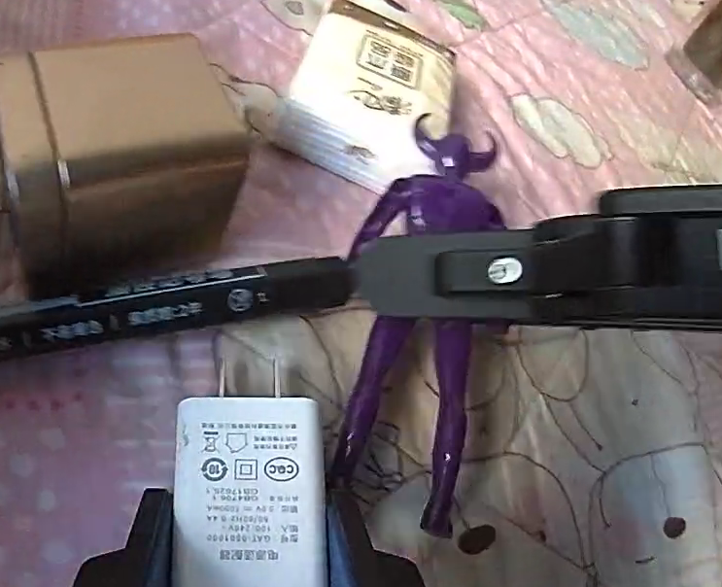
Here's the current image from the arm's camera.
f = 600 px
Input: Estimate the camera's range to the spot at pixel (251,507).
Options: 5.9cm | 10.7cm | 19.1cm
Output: 10.7cm
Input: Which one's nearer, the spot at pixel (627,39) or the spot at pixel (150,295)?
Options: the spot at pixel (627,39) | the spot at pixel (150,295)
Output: the spot at pixel (150,295)
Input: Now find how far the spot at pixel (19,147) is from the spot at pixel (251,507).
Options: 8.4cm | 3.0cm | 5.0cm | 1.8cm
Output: 8.4cm
